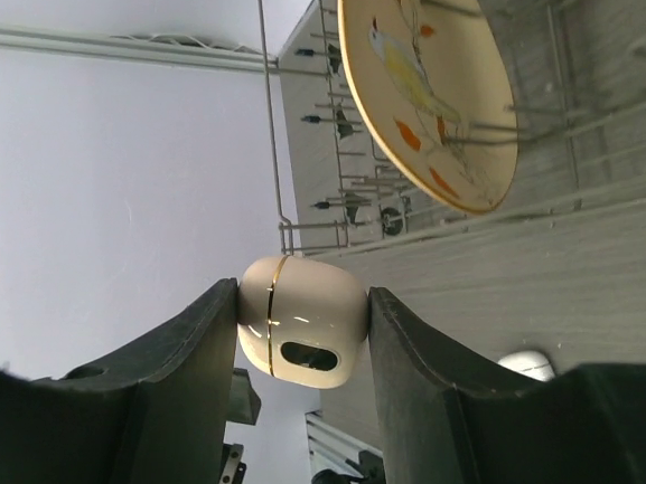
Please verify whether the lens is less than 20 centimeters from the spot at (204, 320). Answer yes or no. Yes.
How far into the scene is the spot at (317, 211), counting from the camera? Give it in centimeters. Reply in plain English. In this image, the depth of the spot at (317, 211) is roughly 75.7 centimeters.
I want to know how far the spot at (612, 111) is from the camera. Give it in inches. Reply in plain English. The estimated depth of the spot at (612, 111) from the camera is 12.6 inches.
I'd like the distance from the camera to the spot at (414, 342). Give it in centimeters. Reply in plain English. Seen from the camera, the spot at (414, 342) lies at a depth of 9.4 centimeters.
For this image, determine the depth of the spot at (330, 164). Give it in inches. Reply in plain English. The spot at (330, 164) appears at a camera distance of 27.7 inches.
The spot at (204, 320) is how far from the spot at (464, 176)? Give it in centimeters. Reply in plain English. Going straight from the spot at (464, 176) to the spot at (204, 320) covers 23.8 centimeters.
